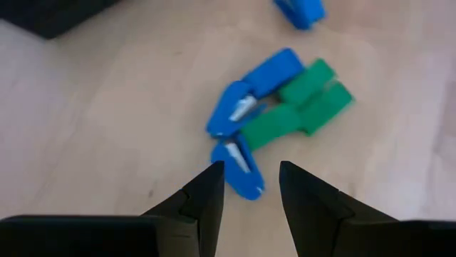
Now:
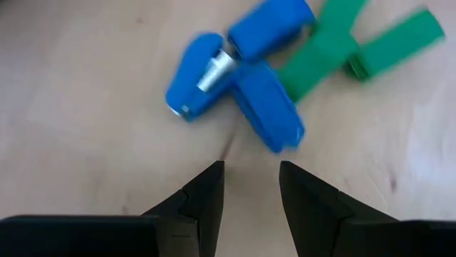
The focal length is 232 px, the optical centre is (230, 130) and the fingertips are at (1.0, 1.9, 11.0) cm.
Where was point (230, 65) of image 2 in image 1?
[253, 104]
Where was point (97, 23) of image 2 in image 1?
[147, 51]
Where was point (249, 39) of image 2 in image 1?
[260, 83]
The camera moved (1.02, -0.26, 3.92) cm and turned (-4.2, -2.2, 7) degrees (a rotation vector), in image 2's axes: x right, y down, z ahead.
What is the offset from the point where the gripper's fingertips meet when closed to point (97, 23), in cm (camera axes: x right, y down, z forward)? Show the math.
Match in image 1: (147, 51)
Lens distortion: small
With the camera's turn undone = (147, 51) rotated by (4.2, 2.2, -7) degrees = (145, 43)
Shift in x = 145 − 97 = 48 px
Pixels from centre = 145 − 230 = -85 px
Depth = (focal length × move right − pixels from centre × move ahead) / shift = (232 × 1.02 − (-85) × 3.92) / 48 = (236.64 − (-333.2)) / 48 = 569.84 / 48 = 11.9 cm
Right of the camera = (x − centre x) × depth / focal length = (97 − 230) × 11.9 / 232 = -6.8 cm
Down from the camera = (y − centre y) × depth / focal length = (23 − 130) × 11.9 / 232 = -5.5 cm
From the fingertips = (right, down, depth) − fingertips = (-6.8, -5.5, 11.9) − (1.0, 1.9, 11.0) = (-7.8, -7.4, 0.9) cm
If I closed now, would that point be between the fingertips? no
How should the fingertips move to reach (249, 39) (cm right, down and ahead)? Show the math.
Match in image 1: (260, 83)
Lens distortion: small
With the camera's turn undone = (260, 83) rotated by (4.2, 2.2, -7) degrees = (263, 61)
Shift in y = 61 − 39 = 22 px
Pixels from centre = 61 − 130 = -69 px
Depth = (focal length × move down − pixels from centre × move ahead) / shift = (232 × (-0.26) − (-69) × 3.92) / 22 = (-60.32 − (-270.48)) / 22 = 210.16 / 22 = 9.6 cm
Right of the camera = (x − centre x) × depth / focal length = (249 − 230) × 9.6 / 232 = 0.8 cm
Down from the camera = (y − centre y) × depth / focal length = (39 − 130) × 9.6 / 232 = -3.8 cm
From the fingertips = (right, down, depth) − fingertips = (0.8, -3.8, 9.6) − (1.0, 1.9, 11.0) = (-0.2, -5.7, -1.4) cm
If I closed now, would that point be between the fingertips? no
